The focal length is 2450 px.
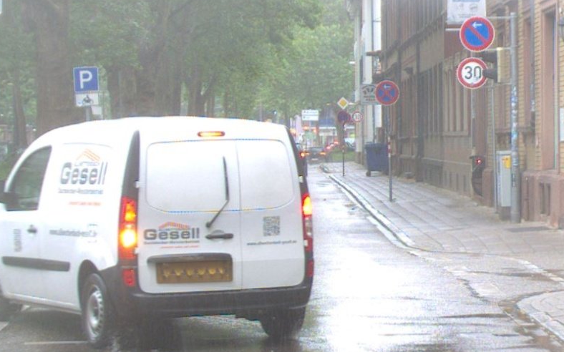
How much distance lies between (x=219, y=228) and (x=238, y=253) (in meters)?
0.24

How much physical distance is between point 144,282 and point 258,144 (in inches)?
55.4

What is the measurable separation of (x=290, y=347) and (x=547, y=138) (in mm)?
24991

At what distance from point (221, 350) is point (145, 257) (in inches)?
35.9

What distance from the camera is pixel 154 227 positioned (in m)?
18.8

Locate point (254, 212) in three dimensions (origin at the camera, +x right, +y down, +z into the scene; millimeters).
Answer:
(-212, 285, 18989)

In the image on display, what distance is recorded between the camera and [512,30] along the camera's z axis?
135 ft

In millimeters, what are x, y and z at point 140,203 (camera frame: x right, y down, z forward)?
(-1090, 213, 18935)

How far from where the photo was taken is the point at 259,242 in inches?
748

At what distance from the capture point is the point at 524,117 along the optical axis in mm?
48696

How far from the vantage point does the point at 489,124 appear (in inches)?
2271

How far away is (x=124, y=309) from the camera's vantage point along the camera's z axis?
62.5 ft

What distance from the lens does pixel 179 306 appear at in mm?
18735

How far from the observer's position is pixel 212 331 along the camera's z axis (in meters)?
18.9

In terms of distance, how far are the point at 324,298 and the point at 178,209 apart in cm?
139

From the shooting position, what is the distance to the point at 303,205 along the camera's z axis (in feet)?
63.0

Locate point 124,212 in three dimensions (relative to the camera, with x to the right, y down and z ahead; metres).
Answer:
(-1.22, 0.28, 19.06)

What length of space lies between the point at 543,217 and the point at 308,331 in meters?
21.9
